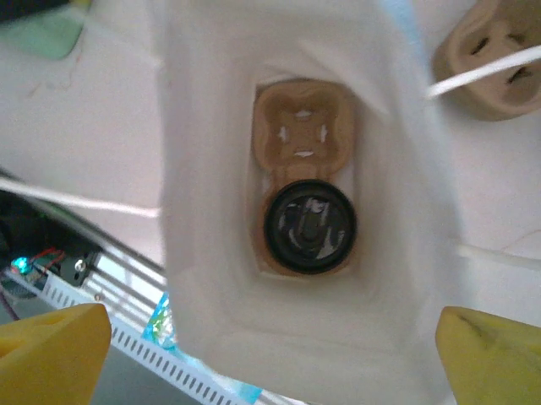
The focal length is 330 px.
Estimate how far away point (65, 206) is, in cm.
46.9
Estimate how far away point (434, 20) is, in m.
0.374
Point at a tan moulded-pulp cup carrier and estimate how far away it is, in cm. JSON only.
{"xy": [300, 126], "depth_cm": 40.2}
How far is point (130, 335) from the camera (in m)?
0.463
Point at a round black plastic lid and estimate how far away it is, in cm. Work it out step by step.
Pixel: (309, 226)
Edges: (310, 179), (310, 273)
Span in the image = 273 - 179 = 94 px
Real span ≈ 8.7 cm
Distance from the camera = focal length * real span / span in the image = 330 * 8.7 / 94 = 30.5 cm
